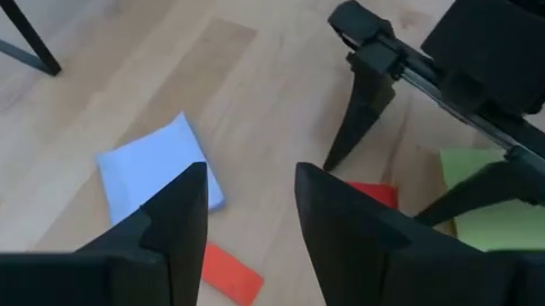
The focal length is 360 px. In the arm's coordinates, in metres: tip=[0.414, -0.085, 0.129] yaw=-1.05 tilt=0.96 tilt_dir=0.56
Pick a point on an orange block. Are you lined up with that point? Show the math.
Orange block: at (228, 275)
Where the gripper would land if lowered straight down: (251, 272)
Error right in the image ≈ -0.014 m
Error up in the image ≈ -0.001 m
Image right, in the arm's axes = (cos(yaw), sin(yaw)) = (cos(-1.05), sin(-1.05)) = (0.498, -0.867)
Image up, in the arm's axes = (-sin(yaw), cos(yaw)) = (0.867, 0.498)
Move = error right × image right + error up × image up = -0.014 × (0.498, -0.867) + (-0.001) × (0.867, 0.498) = (-0.008, 0.012) m
Goal = tip + move = (0.414, -0.085) + (-0.008, 0.012) = (0.406, -0.073) m
Distance to move = √((-0.008)² + 0.012²) = 0.014 m
Lined up (within 0.02 m)? 0.014 < 0.02, so yes
